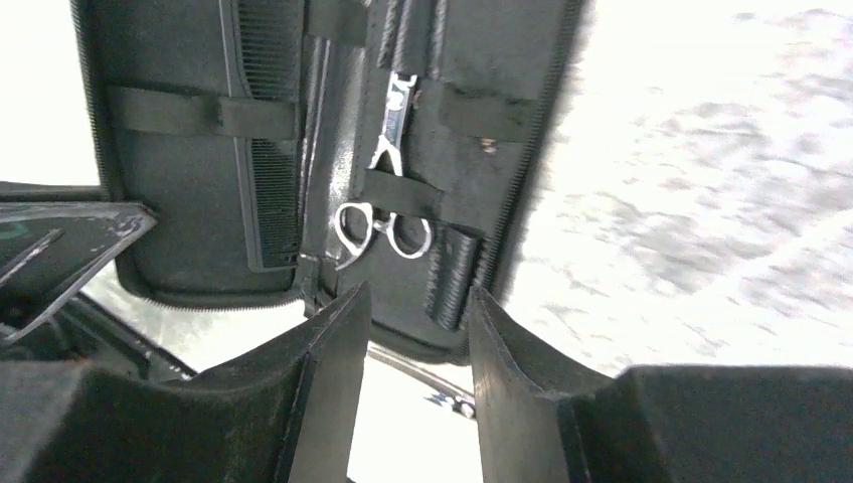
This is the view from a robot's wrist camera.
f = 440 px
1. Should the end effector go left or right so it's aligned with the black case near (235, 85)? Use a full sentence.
To bring the tool in line with the black case near (235, 85), nudge it left.
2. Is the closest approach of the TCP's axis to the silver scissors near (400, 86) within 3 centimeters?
Yes
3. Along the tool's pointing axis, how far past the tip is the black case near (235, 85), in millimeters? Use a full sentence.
Along where the gripper points, the separation between its tips and the black case near (235, 85) is 104 millimeters.
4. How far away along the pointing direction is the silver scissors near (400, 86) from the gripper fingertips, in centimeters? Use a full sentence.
Along where the gripper points, the separation between its tips and the silver scissors near (400, 86) is 11.2 centimeters.
